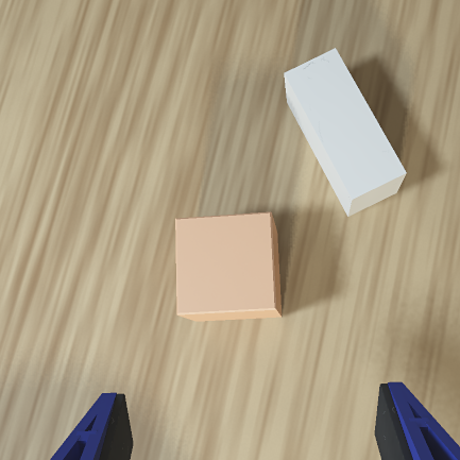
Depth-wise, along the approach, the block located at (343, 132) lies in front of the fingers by 0.124 meters.
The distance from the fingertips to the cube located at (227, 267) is 0.085 meters.
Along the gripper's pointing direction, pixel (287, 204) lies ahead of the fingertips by 0.133 meters.
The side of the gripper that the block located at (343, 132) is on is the right.
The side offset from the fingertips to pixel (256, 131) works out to 0.005 meters to the right.
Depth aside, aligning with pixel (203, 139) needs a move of 0.020 meters to the left and 0.019 meters up.
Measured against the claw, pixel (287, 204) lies right.
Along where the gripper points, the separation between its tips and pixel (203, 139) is 0.158 meters.
